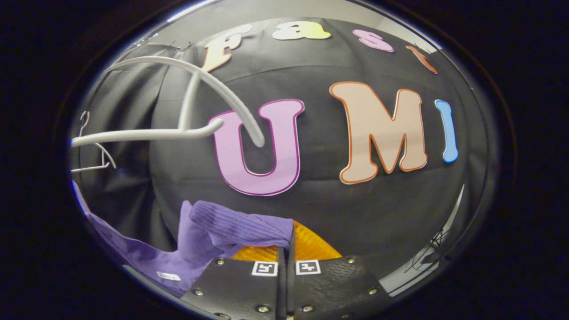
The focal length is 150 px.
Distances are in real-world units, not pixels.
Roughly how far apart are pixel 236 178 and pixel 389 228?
538 mm

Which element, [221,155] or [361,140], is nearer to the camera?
[361,140]

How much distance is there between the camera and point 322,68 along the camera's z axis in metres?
0.323

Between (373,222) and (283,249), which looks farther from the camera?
(373,222)

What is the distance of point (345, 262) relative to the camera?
0.057 m

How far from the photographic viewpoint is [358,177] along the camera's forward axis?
0.342 meters

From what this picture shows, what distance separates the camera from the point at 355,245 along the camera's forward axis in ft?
1.166

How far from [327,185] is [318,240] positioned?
27.4 centimetres

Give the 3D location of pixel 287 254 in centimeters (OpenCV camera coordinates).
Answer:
(0.2, 7.6, 8.5)

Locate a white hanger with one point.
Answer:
(187,106)

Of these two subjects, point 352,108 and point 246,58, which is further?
point 246,58

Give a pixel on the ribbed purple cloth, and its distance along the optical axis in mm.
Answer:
(231,231), 95 mm

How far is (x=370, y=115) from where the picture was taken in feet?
0.995

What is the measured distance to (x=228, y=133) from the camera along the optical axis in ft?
1.237

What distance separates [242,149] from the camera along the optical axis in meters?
0.377

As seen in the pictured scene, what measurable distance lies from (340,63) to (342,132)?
270 mm

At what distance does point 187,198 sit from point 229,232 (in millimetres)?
397

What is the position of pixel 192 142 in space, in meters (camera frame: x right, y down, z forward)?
(-0.292, -0.077, 0.373)

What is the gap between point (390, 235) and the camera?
1.101 feet
